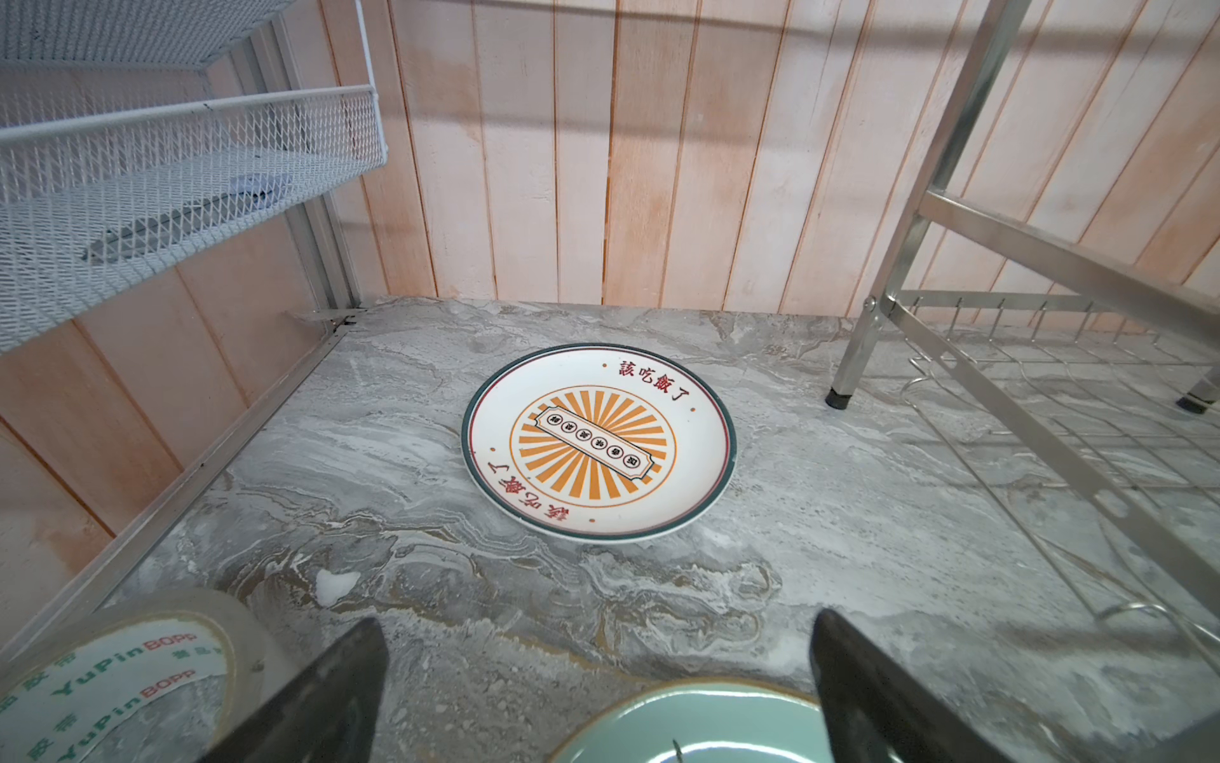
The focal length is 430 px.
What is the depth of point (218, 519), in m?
0.240
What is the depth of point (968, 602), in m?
0.221
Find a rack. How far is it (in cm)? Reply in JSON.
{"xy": [129, 189], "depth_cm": 18.1}
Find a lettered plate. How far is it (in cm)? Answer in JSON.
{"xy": [599, 440], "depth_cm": 29.0}
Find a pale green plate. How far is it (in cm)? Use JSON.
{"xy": [731, 721], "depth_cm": 16.4}
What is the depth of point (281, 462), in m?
0.272
